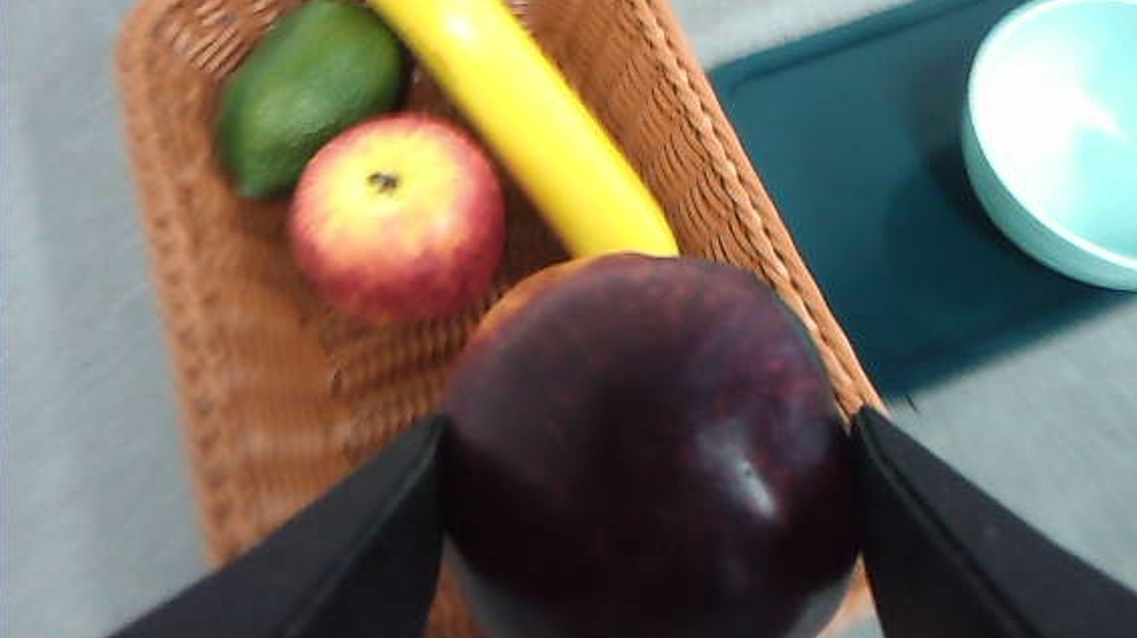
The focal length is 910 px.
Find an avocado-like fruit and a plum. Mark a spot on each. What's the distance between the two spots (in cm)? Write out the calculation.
Avocado-like fruit: pixel (308, 95), depth ≈ 32.5 cm
Plum: pixel (651, 496), depth ≈ 9.7 cm
Gap across the image ≈ 14.3 cm
Depth gap = 32.5 − 9.7 = 22.8 cm
Distance = √(gap across the image² + depth gap²) = √(14.3² + 22.8²) = 26.9 cm
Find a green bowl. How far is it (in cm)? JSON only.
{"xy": [1123, 137], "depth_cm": 40.0}
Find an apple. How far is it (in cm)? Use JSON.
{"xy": [395, 216], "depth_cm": 28.9}
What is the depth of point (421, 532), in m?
0.105
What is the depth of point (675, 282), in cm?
11.5
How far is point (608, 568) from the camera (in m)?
0.097
